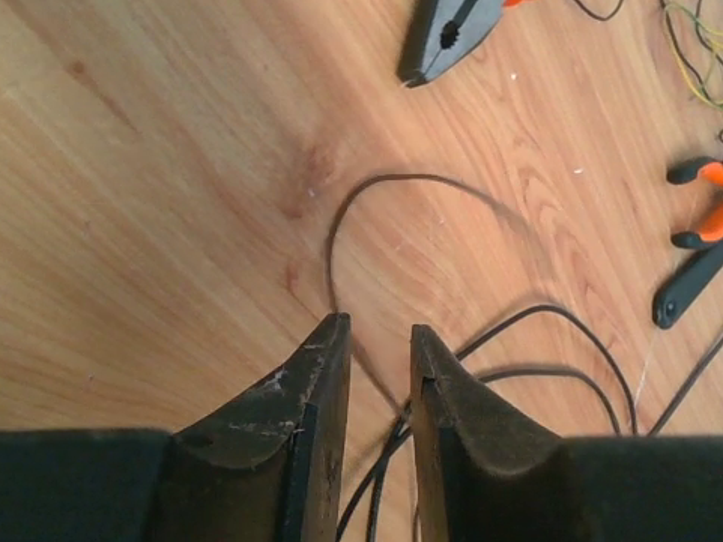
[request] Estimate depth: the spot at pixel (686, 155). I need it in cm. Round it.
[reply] Around 37 centimeters.
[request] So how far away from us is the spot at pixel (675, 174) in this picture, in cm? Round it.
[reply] Depth: 35 centimeters.
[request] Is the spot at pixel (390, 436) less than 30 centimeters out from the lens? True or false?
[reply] true
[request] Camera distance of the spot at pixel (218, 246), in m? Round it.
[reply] The spot at pixel (218, 246) sits about 0.16 meters away.
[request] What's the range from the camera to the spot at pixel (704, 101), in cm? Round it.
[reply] 39 centimeters or so.
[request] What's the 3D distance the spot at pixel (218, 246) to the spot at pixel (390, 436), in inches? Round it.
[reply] roughly 4 inches
